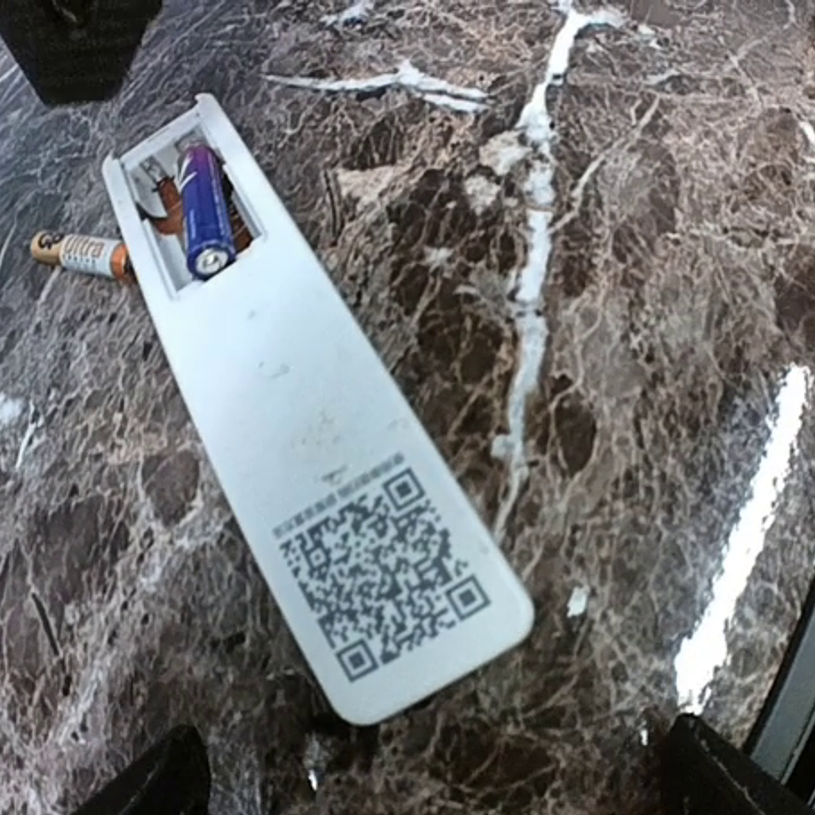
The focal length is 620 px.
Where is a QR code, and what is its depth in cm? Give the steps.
Pixel: (385, 582)
Endpoints: (340, 506), (421, 643)
Span in pixels = √((421 - 340)² + (643 - 506)²) = 159 px
Real span ≈ 2.5 cm
Distance = focal length · real span / span in pixels = 620 · 2.5 / 159 = 9.7 cm
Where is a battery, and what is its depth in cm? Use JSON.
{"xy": [200, 175], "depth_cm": 12.4}
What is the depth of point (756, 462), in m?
0.108
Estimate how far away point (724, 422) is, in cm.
11.1
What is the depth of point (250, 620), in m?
0.116
